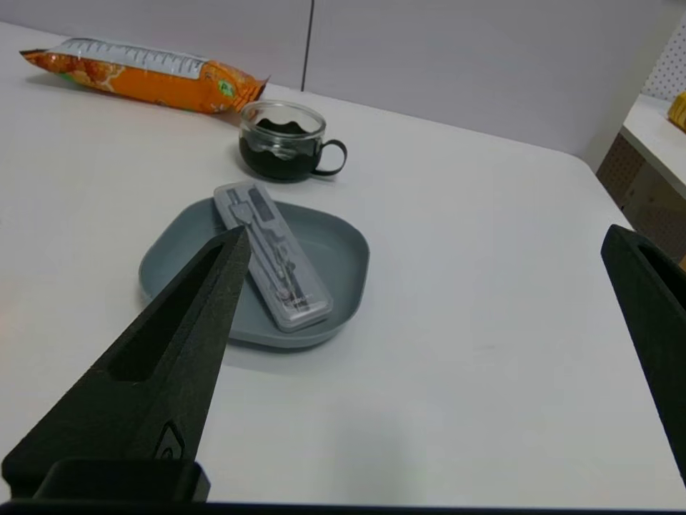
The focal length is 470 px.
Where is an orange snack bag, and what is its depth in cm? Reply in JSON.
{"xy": [172, 79], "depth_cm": 46.8}
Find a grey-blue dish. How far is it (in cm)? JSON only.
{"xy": [331, 240], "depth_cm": 35.0}
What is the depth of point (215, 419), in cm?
23.0
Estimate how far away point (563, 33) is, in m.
0.556
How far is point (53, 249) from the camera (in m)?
0.296
